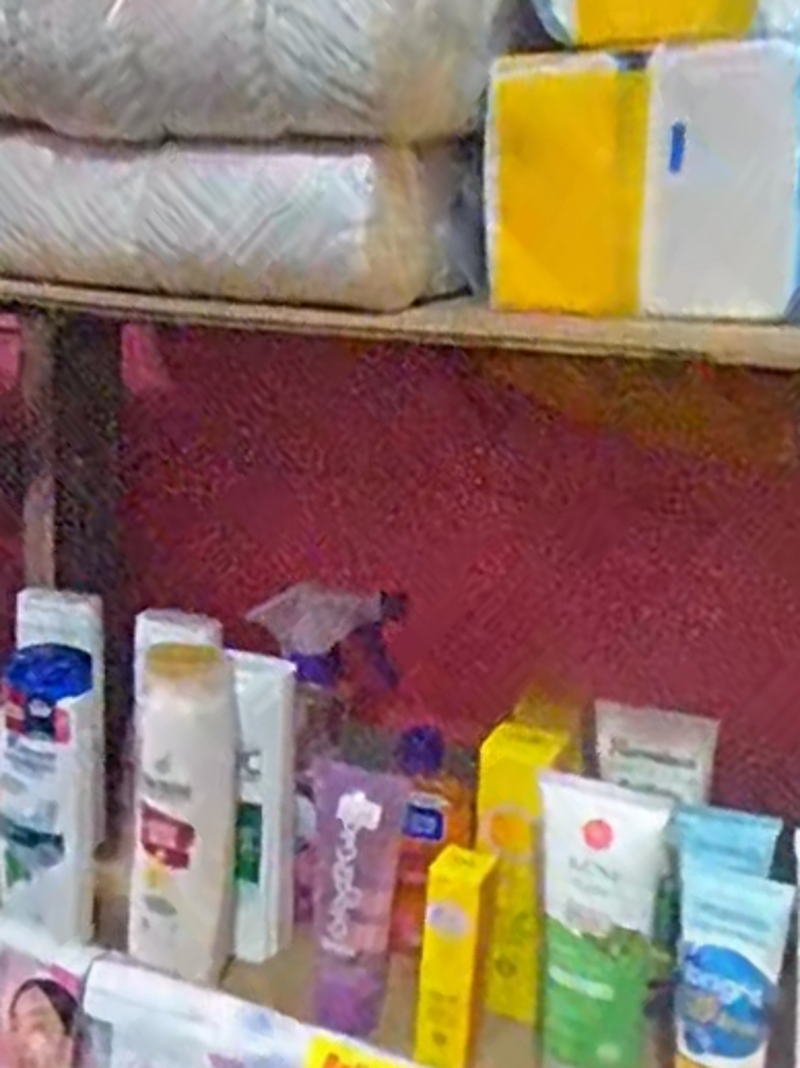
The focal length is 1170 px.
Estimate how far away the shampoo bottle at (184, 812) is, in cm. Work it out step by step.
Opposite edges: (193, 644), (180, 978)
Actual span ~ 17.2 cm
Span in pixels = sqrt((193 - 180)**2 + (978 - 644)**2) = 334 px
Depth = focal length * actual span / span in pixels = 1170 * 17.2 / 334 = 60.3 cm
